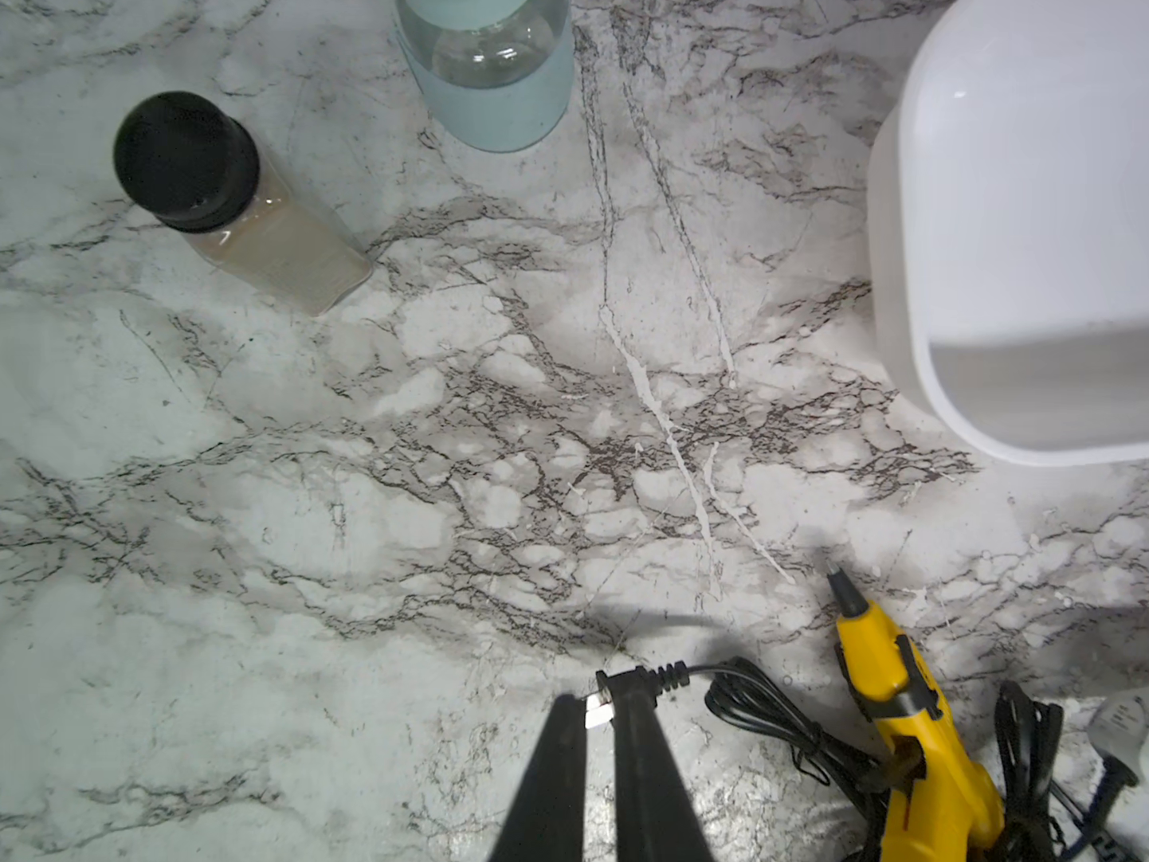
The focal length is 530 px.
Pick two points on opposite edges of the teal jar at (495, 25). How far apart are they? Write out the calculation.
Physical size ≈ 7.5 cm
Edges: (402, 50), (568, 7)
Size in the image = √((568 − 402)² + (50 − 7)²) = 171 px
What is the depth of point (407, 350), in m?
0.282
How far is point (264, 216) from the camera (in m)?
0.201
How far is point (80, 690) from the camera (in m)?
0.267
